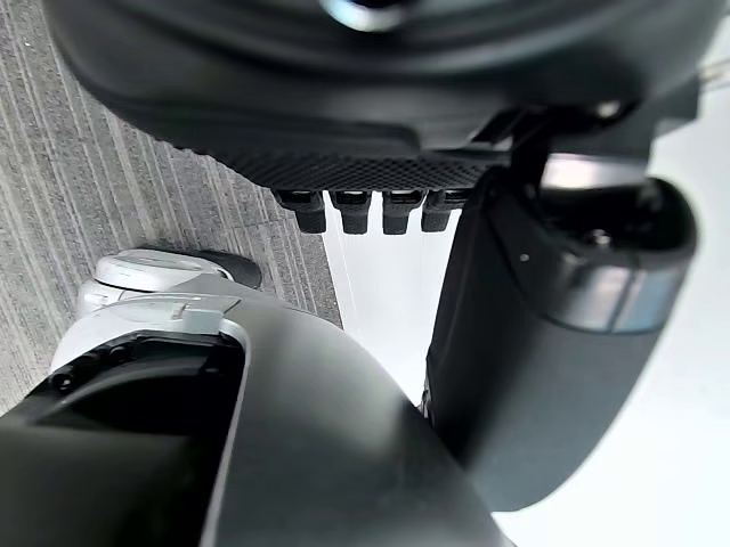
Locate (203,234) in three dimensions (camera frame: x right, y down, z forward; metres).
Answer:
(-0.302, -0.095, 0.563)

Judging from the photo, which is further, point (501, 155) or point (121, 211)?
point (121, 211)

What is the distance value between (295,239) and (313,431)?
1.958 feet

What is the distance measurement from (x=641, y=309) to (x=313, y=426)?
0.196ft

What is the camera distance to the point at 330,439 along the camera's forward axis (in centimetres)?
6.7

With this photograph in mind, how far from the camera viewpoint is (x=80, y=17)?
4.0cm

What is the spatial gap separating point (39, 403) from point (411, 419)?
83 millimetres

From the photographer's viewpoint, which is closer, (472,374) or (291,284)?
(472,374)

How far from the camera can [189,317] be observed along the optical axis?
120 mm

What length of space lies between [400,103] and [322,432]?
61mm

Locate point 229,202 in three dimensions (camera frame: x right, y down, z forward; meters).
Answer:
(-0.262, -0.151, 0.573)

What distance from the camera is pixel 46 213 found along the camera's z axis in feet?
1.56

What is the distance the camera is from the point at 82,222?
493 mm

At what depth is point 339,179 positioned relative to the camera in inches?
3.21

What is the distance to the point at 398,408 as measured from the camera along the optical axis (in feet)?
0.25

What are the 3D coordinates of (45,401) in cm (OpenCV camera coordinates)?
(-7.7, 2.5, 7.5)

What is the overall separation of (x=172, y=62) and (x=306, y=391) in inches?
2.52

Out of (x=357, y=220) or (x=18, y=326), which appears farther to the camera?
(x=18, y=326)

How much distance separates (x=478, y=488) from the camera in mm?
66

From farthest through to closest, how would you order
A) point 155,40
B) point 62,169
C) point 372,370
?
point 62,169, point 372,370, point 155,40

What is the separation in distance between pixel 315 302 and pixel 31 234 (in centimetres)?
43.2

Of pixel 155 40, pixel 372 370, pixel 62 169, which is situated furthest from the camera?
pixel 62 169

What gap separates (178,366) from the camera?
0.10 metres
